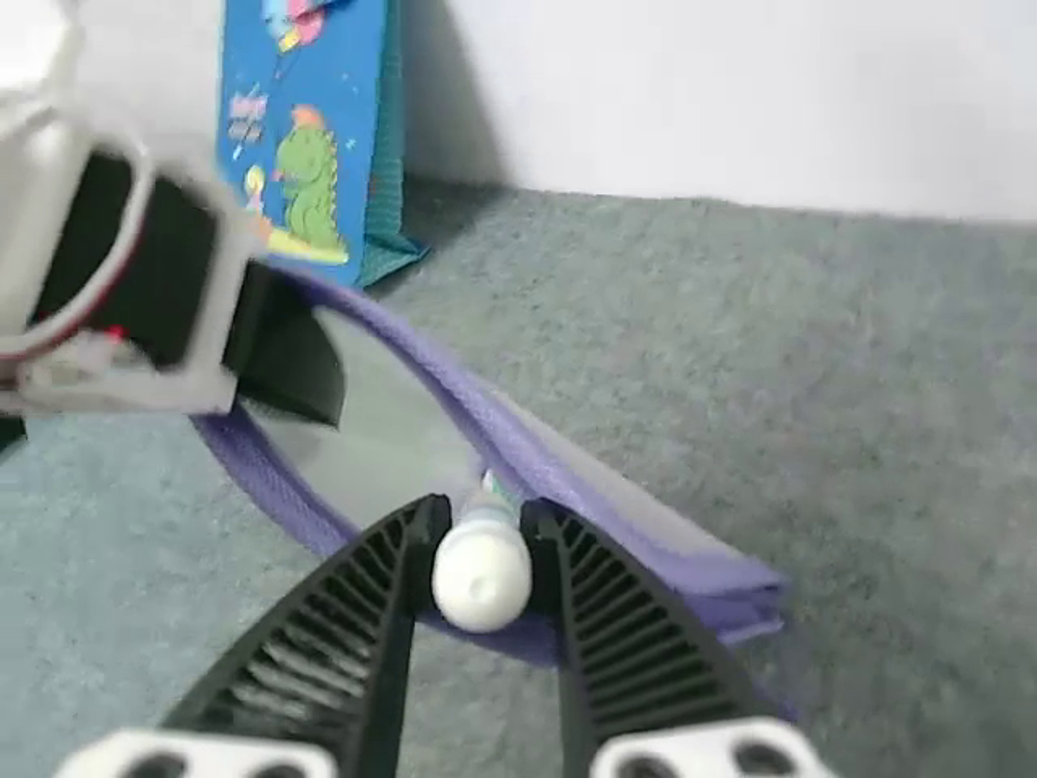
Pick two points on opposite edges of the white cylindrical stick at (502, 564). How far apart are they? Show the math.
Physical span ≈ 1.5 cm
Endpoints: (449, 533), (532, 583)
Span in pixels = √((532 − 449)² + (583 − 533)²) = 97 px
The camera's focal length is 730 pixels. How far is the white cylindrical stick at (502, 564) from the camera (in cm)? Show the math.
Distance from the camera = focal length × physical span ÷ span in pixels = 730 × 1.5 ÷ 97 = 11.3 cm
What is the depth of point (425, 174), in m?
0.665
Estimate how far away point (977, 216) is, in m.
0.410
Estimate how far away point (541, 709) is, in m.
0.285
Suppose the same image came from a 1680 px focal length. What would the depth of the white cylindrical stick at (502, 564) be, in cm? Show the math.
Distance from the camera = focal length × physical span ÷ span in pixels = 1680 × 1.5 ÷ 97 = 26.0 cm
